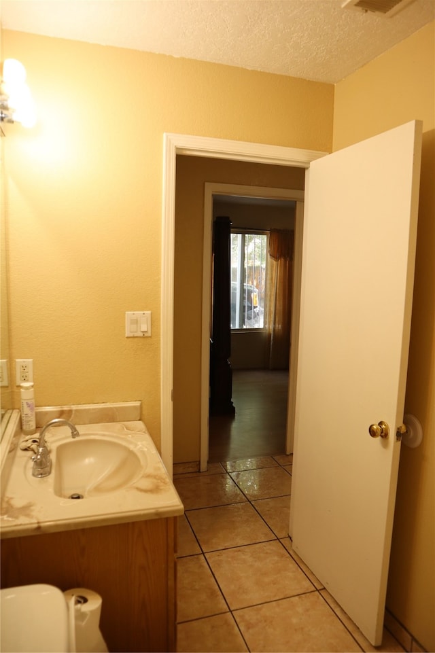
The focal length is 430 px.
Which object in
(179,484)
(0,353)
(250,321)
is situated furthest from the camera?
(250,321)

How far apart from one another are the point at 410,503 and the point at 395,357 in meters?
0.63

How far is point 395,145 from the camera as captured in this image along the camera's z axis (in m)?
1.61

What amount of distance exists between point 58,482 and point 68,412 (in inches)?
15.9

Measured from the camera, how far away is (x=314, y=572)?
2156 millimetres

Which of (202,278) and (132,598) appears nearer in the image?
(132,598)

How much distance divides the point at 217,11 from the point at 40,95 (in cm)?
80

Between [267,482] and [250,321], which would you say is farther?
[250,321]

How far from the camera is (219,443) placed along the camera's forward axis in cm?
388

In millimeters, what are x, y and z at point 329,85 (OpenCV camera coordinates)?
(571, -1233, 2180)

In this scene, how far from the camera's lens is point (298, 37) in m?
1.75

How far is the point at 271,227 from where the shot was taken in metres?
6.73

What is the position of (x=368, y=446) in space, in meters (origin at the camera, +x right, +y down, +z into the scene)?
(0.62, 0.49, 1.75)

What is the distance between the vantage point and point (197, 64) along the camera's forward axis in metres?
1.96

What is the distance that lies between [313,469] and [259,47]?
1.96m

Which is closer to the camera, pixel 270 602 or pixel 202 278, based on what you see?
pixel 270 602

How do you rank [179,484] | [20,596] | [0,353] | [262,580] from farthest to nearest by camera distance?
1. [179,484]
2. [262,580]
3. [0,353]
4. [20,596]

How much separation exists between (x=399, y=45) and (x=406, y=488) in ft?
6.05

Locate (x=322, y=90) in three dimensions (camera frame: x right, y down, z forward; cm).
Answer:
(53, -120, 217)

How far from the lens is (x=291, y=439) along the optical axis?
3.59 meters

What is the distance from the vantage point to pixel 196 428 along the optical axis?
327 cm

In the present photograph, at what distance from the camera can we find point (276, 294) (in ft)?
22.4

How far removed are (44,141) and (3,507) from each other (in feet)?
4.71
